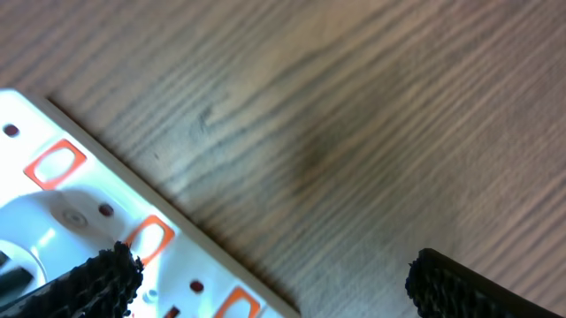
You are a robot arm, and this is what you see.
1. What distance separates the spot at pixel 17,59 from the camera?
about 6.0 inches
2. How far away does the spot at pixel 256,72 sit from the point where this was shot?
about 6.2 inches
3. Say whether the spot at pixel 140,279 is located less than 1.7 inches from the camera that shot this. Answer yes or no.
no
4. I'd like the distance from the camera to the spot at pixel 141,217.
about 5.3 inches
